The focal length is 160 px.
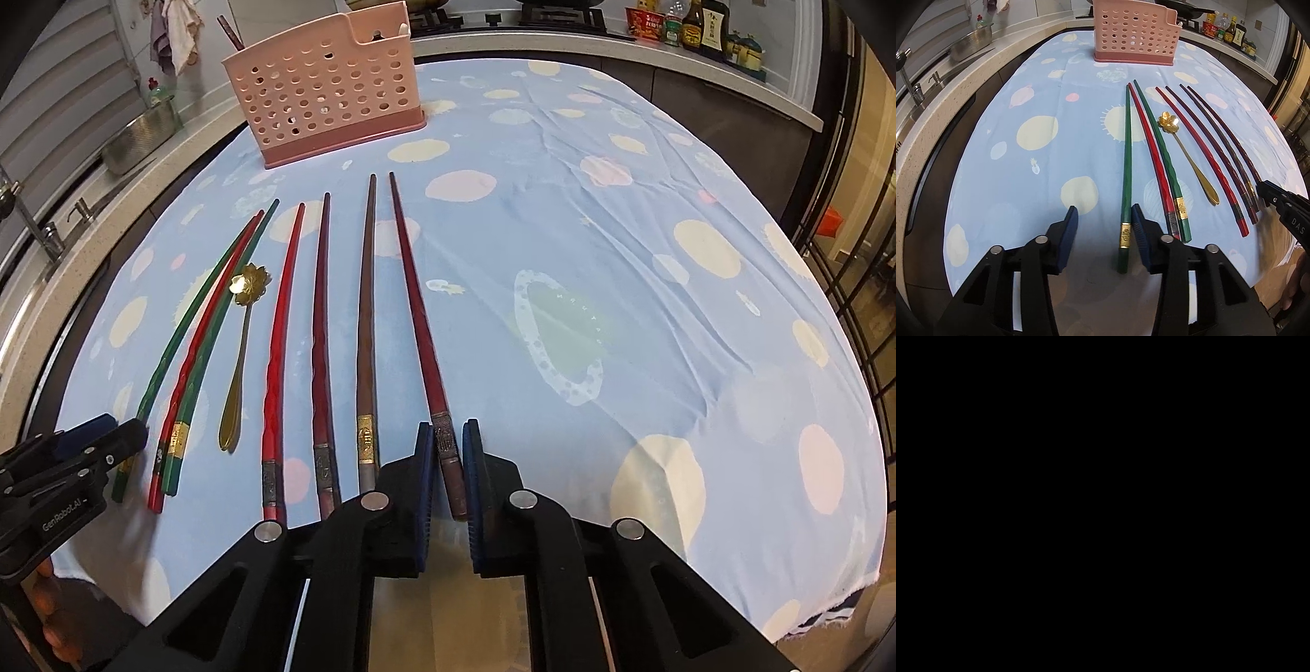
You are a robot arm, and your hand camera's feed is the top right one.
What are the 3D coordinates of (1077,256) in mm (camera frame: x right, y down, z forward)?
(-20, 66, 105)

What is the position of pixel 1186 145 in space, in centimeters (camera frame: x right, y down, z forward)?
(9.4, -2.5, 16.1)

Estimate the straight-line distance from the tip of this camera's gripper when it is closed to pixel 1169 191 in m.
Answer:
0.061

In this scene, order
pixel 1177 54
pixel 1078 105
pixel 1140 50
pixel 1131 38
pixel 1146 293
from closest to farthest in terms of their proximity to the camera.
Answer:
pixel 1146 293 < pixel 1078 105 < pixel 1131 38 < pixel 1140 50 < pixel 1177 54

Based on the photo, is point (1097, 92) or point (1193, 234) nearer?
point (1193, 234)

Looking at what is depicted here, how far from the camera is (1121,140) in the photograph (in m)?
0.162

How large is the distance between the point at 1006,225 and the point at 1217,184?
0.209 m

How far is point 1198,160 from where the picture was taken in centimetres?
15.0

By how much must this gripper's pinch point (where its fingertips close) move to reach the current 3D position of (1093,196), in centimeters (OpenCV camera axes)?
(-0.8, -1.0, 0.0)

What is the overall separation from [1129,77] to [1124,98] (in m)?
0.068

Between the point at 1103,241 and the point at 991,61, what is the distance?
39.6 centimetres

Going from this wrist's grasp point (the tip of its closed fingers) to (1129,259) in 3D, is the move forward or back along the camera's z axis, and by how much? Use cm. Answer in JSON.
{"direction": "back", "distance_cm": 2.6}

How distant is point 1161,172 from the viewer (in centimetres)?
14.0

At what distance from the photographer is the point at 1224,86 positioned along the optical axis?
0.263 metres

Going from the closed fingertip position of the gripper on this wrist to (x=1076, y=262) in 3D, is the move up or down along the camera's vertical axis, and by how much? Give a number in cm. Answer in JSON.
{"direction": "down", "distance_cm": 3.6}

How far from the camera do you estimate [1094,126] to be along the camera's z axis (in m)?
0.172

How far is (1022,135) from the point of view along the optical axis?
0.166 m

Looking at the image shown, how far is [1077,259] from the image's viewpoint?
4.09 inches

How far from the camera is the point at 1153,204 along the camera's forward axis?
127mm

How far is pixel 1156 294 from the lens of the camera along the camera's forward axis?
87 millimetres

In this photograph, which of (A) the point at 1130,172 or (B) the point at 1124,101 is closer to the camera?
(A) the point at 1130,172

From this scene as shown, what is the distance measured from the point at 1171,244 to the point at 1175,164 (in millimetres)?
97

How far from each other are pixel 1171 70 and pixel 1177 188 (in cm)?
26.9

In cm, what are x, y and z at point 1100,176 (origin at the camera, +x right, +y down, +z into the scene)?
(-0.3, 0.8, 14.1)

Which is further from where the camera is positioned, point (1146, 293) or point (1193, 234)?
point (1193, 234)

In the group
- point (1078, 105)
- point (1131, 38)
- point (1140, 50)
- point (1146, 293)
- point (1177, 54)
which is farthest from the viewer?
point (1177, 54)

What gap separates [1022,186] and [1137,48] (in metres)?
0.319
